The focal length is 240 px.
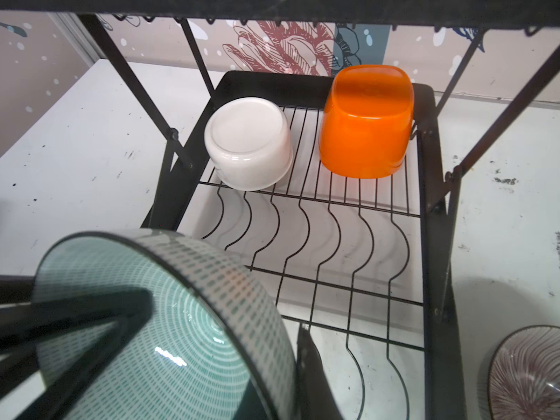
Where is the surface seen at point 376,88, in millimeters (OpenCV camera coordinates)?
(103, -122, 246)

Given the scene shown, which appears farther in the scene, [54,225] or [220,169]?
[54,225]

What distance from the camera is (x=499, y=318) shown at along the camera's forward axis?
0.228 m

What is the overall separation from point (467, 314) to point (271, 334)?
0.261 m

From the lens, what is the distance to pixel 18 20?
449 millimetres

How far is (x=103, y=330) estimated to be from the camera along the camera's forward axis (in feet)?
0.367

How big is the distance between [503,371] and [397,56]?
41.6 cm

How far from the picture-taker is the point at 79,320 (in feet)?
0.316

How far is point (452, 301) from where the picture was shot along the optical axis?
0.179 meters

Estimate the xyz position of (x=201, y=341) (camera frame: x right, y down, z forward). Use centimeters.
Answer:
(-4.1, 6.4, 12.5)

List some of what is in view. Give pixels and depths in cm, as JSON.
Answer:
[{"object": "brown-striped bowl", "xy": [548, 375], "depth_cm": 18.8}]

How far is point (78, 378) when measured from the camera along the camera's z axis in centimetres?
9.7

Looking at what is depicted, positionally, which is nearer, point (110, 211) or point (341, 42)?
point (110, 211)

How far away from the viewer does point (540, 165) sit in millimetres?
297

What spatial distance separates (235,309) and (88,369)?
84 millimetres

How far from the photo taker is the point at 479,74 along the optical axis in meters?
0.367

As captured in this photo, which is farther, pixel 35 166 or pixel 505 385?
pixel 35 166

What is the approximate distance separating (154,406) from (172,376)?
0.043 ft
